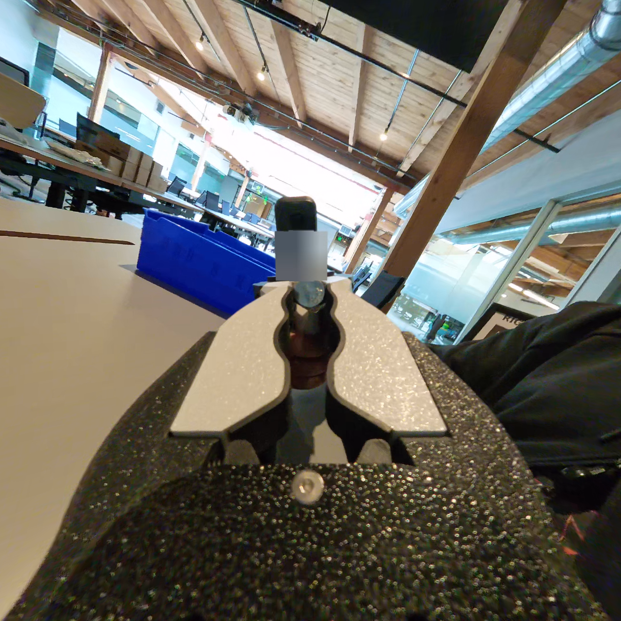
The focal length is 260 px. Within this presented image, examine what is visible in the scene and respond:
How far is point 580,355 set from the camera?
0.30 m

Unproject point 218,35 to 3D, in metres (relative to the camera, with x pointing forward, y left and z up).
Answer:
(4.086, 1.438, 4.309)

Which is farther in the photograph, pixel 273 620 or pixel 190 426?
pixel 190 426

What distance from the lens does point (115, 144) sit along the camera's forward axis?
2194 millimetres

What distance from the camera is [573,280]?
3527 mm

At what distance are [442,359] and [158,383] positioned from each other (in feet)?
1.46

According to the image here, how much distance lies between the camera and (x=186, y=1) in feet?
12.71

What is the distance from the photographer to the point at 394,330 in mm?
97

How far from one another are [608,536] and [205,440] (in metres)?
0.30

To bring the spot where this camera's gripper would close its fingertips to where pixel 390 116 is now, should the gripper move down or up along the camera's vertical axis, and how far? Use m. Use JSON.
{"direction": "up", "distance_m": 3.183}

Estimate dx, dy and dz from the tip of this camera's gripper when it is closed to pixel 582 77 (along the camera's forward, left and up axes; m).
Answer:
(1.502, -1.718, 1.463)

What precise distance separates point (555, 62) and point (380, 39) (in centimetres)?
217.8

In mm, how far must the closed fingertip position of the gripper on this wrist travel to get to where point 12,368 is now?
218

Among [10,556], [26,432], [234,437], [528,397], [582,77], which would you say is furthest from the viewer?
[582,77]

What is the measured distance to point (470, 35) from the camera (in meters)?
1.65

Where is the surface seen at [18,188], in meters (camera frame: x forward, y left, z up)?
(2.978, 3.341, 1.396)

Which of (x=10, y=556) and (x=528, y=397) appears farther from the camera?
(x=528, y=397)

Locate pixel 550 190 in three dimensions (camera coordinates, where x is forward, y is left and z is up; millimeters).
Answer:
(2651, -2437, 1226)

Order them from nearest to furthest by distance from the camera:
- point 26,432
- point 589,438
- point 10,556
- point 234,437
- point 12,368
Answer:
point 234,437
point 10,556
point 26,432
point 12,368
point 589,438

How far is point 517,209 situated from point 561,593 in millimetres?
4055

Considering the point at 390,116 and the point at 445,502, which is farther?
the point at 390,116

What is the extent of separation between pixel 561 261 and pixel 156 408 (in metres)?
5.07

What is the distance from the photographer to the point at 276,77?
4.68 m

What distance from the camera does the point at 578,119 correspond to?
2.66 metres

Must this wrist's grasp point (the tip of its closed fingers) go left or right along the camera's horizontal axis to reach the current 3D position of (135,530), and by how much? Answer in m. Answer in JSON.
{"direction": "left", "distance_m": 0.029}

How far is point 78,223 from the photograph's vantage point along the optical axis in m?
0.53

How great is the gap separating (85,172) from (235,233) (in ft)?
9.84
